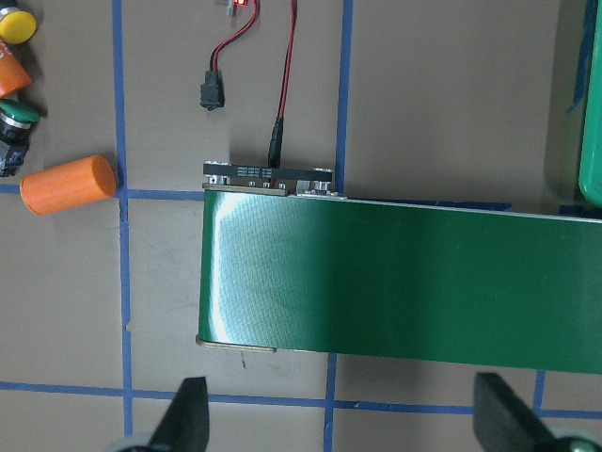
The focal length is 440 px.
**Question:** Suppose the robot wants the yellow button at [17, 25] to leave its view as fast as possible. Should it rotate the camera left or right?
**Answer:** right

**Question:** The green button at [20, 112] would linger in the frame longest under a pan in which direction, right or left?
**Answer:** left

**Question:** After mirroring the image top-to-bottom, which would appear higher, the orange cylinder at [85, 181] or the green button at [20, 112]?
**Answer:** the orange cylinder

